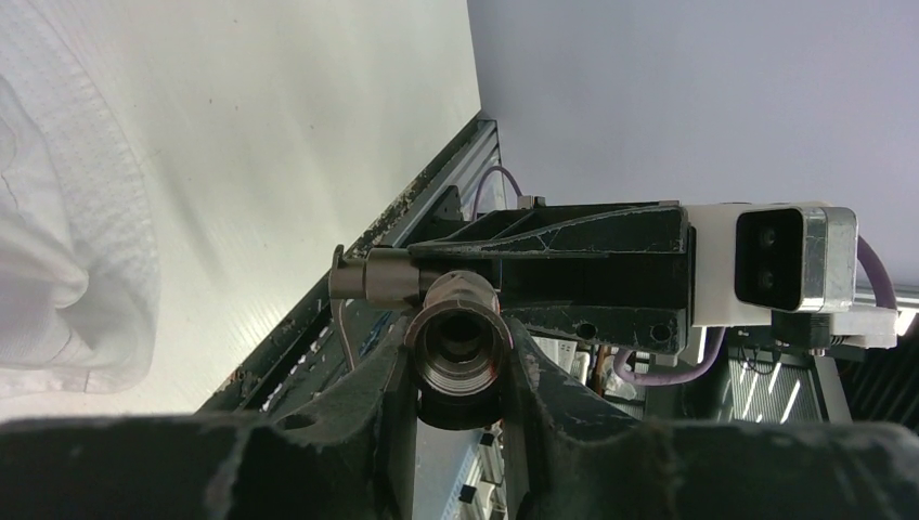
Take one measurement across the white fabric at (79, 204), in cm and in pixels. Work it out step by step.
True span ~ 16.7 cm
Edges: (79, 64), (79, 391)
Apparent span = 391 - 64 = 327 px
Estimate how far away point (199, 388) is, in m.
0.318
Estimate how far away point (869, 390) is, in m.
3.597
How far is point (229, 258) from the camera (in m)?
0.330
